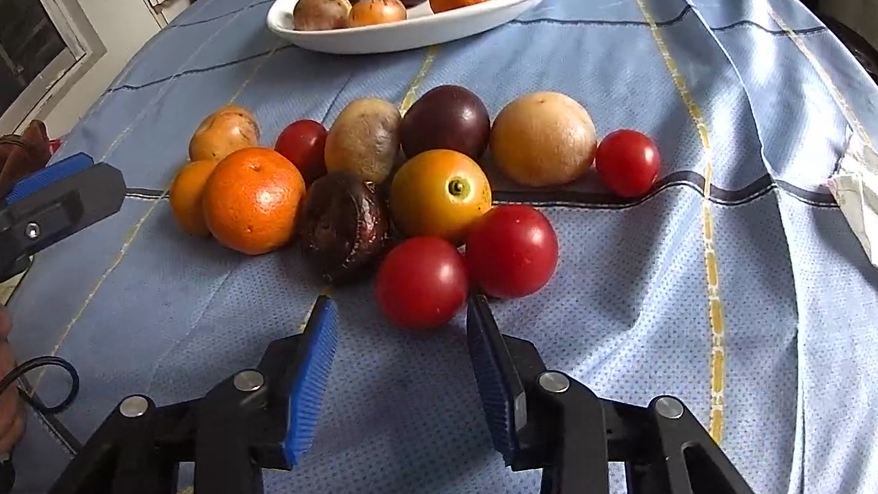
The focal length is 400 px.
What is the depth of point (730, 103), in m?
0.15
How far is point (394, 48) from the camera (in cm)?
23.7
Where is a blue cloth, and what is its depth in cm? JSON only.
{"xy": [735, 295], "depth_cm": 10.4}
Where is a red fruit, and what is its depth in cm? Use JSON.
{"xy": [302, 140], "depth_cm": 18.6}
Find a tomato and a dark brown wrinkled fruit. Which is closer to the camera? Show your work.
Tomato: at (514, 245), depth: about 11.8 cm
Dark brown wrinkled fruit: at (341, 230), depth: about 14.3 cm
Comparison: 11.8 < 14.3
Closer: tomato
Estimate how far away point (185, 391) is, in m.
0.13
